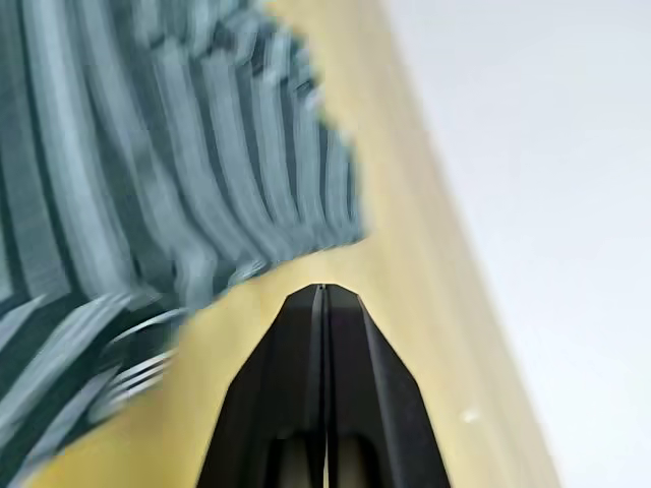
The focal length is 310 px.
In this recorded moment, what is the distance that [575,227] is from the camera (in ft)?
1.599

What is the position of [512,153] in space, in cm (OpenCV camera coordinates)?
(32.1, -18.5, 53.1)

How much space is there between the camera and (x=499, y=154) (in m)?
0.541

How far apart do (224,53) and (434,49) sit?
51.2 centimetres

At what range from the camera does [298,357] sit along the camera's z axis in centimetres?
6.2

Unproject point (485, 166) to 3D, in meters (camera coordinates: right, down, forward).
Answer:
(0.288, -0.169, 0.555)

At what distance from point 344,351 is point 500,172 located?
0.592 m

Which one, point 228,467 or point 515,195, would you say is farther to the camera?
point 515,195

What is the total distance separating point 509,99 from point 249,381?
64.5 centimetres

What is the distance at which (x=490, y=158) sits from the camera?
55.0 centimetres

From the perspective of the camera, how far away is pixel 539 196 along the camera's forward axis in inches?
20.20

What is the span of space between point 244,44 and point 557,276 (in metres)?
0.549

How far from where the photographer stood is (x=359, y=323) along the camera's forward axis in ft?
0.231

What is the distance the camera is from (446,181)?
57.7 centimetres

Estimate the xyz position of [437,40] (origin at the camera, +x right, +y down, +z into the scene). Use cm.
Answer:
(21.4, -41.9, 58.7)

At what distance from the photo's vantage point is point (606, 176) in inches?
18.14

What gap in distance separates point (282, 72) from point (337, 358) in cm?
30.2

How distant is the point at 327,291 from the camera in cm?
8.4
